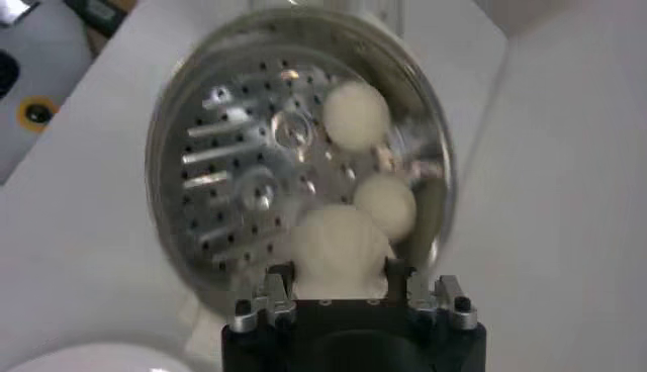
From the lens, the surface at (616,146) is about 46.0 cm away.
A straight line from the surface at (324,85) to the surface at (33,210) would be 36.2 cm long.
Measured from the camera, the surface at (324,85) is 37.6 cm away.
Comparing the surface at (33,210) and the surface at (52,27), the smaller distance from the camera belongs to the surface at (33,210).
